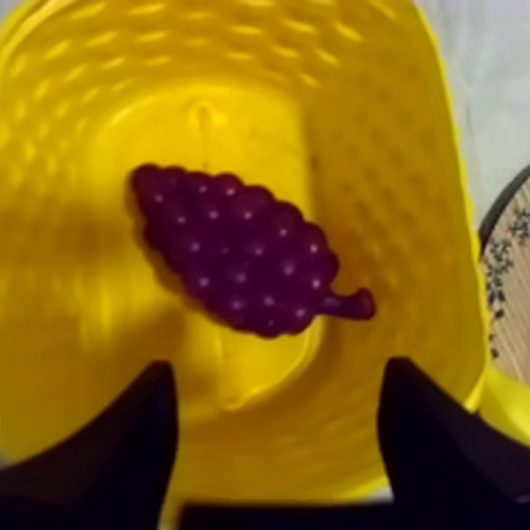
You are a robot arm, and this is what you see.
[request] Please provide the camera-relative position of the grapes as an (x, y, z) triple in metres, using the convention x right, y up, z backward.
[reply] -0.010, 0.000, -0.251
